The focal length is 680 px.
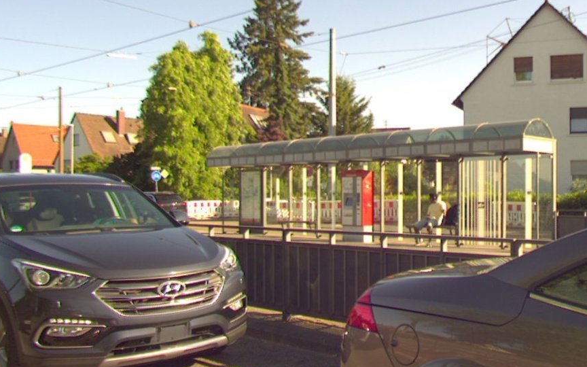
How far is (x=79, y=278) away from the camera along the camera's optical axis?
17.2 ft

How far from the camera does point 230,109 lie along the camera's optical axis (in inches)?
2020

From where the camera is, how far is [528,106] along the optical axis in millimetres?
34873

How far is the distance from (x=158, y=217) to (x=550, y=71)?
3209 centimetres

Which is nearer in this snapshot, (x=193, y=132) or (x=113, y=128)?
(x=193, y=132)

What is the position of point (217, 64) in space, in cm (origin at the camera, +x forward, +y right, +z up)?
(5150, -538, 843)

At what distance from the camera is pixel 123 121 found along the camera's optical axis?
78.9 m

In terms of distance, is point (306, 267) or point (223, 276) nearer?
point (223, 276)

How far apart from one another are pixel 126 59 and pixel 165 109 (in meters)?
9.22

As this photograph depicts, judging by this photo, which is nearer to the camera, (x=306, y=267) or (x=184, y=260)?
(x=184, y=260)

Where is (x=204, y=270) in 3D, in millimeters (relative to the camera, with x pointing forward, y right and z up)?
(5607, -685, -667)

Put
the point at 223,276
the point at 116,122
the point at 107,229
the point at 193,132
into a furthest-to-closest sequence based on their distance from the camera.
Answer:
the point at 116,122 → the point at 193,132 → the point at 107,229 → the point at 223,276

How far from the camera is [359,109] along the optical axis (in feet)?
216

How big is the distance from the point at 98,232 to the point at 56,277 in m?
0.82

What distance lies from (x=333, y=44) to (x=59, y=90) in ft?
110

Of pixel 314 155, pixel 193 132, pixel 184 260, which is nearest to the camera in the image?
pixel 184 260

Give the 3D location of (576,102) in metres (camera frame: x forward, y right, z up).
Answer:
(33.75, 14.81, 4.14)

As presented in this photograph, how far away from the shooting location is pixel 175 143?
153 ft

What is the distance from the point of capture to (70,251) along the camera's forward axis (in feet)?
17.4

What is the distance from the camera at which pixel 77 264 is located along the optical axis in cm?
515

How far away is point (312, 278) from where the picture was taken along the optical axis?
22.5ft

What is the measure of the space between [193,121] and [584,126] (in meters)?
25.8

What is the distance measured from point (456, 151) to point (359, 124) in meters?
49.1
